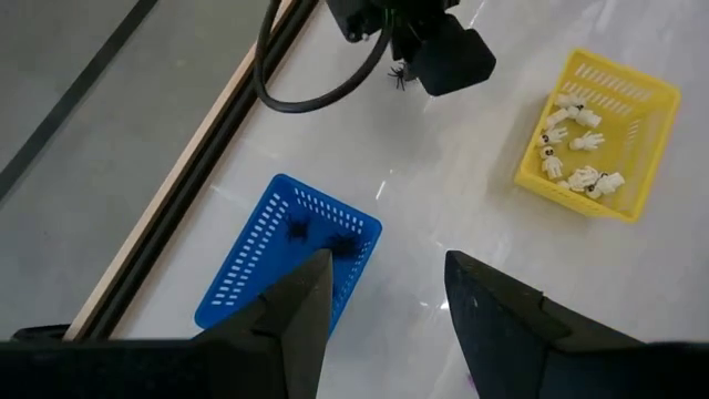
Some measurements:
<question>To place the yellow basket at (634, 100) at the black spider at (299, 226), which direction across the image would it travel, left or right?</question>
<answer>left</answer>
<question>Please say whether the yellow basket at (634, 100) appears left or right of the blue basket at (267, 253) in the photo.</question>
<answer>right</answer>
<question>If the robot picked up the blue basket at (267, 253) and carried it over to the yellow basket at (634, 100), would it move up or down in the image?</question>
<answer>up</answer>
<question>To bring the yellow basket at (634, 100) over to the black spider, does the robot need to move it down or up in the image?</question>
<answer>down</answer>
